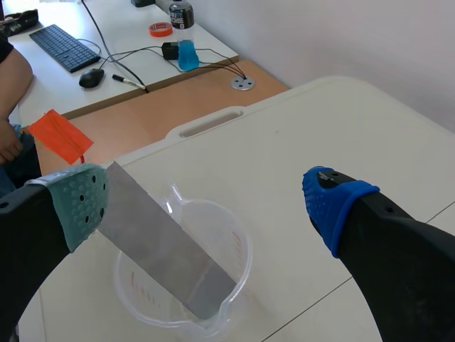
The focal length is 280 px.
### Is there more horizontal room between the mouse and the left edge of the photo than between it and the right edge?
No

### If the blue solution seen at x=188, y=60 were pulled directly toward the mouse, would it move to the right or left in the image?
Left

